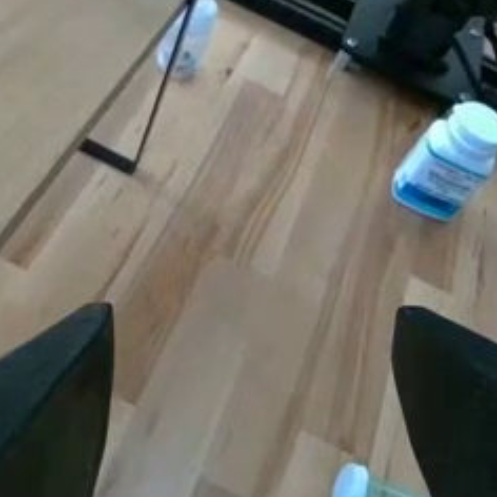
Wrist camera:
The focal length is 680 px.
**The white bottle at pixel (445, 169) width?**
5.2 cm

**What is the longest dimension of the white bottle at pixel (445, 169)?**
9.0 cm

**Please identify which of the white cap at pixel (352, 479) and the white bottle at pixel (445, 169) is nearest the camera.**
the white cap

